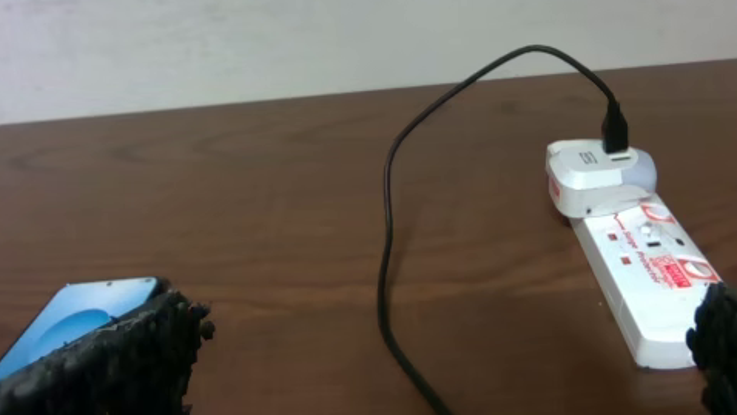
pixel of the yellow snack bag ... No yellow snack bag in view
required lateral move for the strip at (x=640, y=266) ... Right
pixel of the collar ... Not in the image
